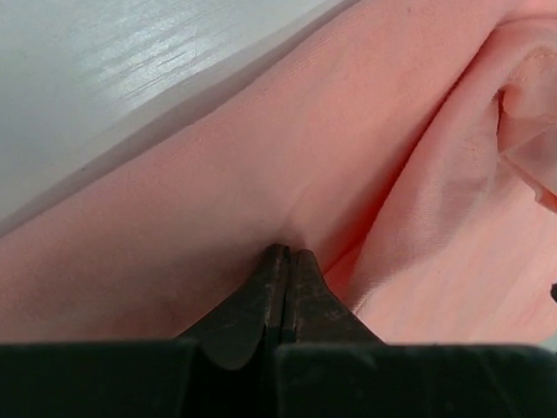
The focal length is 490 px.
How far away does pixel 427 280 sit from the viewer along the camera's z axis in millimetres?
220

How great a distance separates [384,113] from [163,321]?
0.087m

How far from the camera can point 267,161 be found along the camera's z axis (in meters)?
0.126

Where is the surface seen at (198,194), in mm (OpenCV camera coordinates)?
(-19, -3, 117)

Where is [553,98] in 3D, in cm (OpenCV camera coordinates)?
(11.0, -4.4, 18.4)

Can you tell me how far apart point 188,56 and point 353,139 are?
59mm

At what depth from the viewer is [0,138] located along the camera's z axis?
9.1cm

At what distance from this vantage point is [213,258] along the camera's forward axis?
5.20 inches

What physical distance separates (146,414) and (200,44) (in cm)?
8.6

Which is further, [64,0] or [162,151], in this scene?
[162,151]

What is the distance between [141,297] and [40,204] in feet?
0.115

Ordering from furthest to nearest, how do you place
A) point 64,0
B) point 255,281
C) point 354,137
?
1. point 354,137
2. point 255,281
3. point 64,0

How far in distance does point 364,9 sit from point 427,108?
0.049 metres

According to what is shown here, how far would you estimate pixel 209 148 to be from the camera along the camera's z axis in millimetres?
113

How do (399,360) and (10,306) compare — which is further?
(10,306)

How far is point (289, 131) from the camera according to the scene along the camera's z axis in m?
0.125

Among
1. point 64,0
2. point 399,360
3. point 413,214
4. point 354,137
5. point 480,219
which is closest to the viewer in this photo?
point 399,360

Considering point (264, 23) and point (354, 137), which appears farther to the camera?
point (354, 137)

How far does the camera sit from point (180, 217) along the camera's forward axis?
0.118m

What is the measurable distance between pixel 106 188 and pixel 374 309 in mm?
127

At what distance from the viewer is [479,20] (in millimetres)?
150

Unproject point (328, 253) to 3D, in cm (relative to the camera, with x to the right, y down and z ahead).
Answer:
(1.7, 1.5, 16.5)

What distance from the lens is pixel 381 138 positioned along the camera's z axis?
151mm
